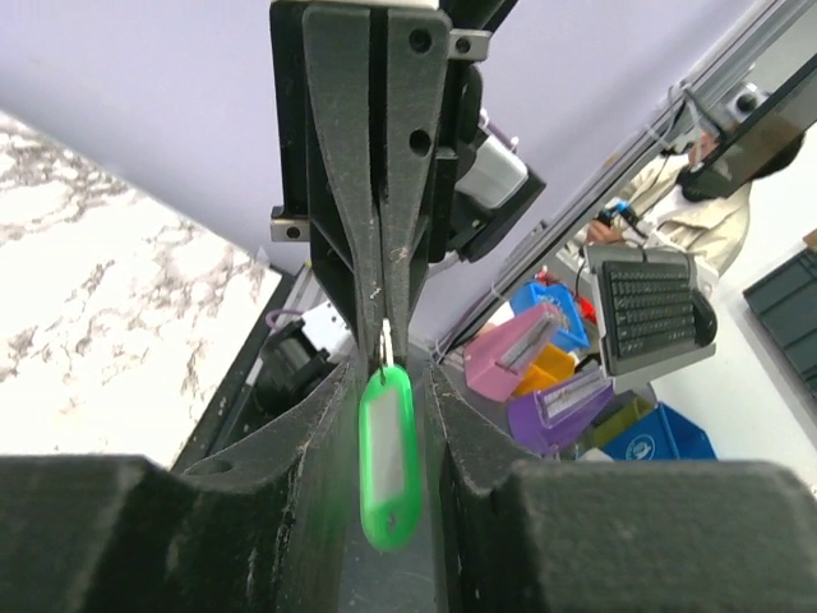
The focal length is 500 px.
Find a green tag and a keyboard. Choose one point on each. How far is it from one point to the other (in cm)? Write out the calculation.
Green tag: at (389, 454), depth ≈ 13.6 cm
Keyboard: at (647, 296), depth ≈ 70.8 cm
Offset across the image ≈ 34.7 cm
Depth offset = 70.8 - 13.6 = 57.2 cm
Straight-line distance = √(offset across the image² + depth offset²) = √(34.7² + 57.2²) = 66.9 cm
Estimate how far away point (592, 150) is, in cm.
71.5
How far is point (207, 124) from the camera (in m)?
0.762
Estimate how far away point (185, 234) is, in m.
0.786
